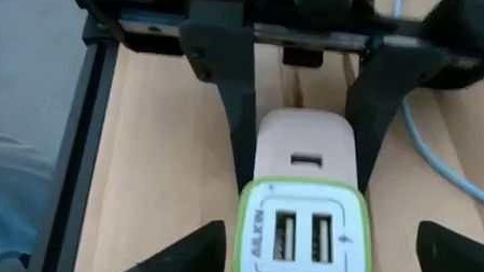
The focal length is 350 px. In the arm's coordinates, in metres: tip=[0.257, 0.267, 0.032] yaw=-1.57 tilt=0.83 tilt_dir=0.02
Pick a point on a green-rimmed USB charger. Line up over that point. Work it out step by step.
Green-rimmed USB charger: at (302, 243)
Spot straight below the gripper: (324, 236)
Offset right in the picture ~ -0.008 m
Offset up in the picture ~ -0.010 m
Picture right, in the arm's axes = (cos(yaw), sin(yaw)) = (cos(-1.57), sin(-1.57)) = (0.001, -1.000)
Picture up, in the arm's axes = (-sin(yaw), cos(yaw)) = (1.000, 0.001)
Move = offset right * picture right + offset up * picture up = -0.008 * (0.001, -1.000) + (-0.010) * (1.000, 0.001) = (-0.010, 0.008) m
New position = tip + move = (0.257, 0.267) + (-0.010, 0.008) = (0.247, 0.275) m
Distance to move = sqrt((-0.010)**2 + 0.008**2) = 0.013 m
Lined up before the move (within 0.02 m)? 0.013 < 0.02, so yes
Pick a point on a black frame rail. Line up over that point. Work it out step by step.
Black frame rail: at (72, 156)
Spot straight below the gripper: (324, 236)
Offset right in the picture ~ -0.127 m
Offset up in the picture ~ 0.058 m
Picture right, in the arm's axes = (cos(yaw), sin(yaw)) = (cos(-1.57), sin(-1.57)) = (0.001, -1.000)
Picture up, in the arm's axes = (-sin(yaw), cos(yaw)) = (1.000, 0.001)
Move = offset right * picture right + offset up * picture up = -0.127 * (0.001, -1.000) + 0.058 * (1.000, 0.001) = (0.058, 0.127) m
New position = tip + move = (0.257, 0.267) + (0.058, 0.127) = (0.315, 0.394) m
Distance to move = sqrt(0.058**2 + 0.127**2) = 0.140 m
Lined up before the move (within 0.02 m)? 0.140 >= 0.02, so no
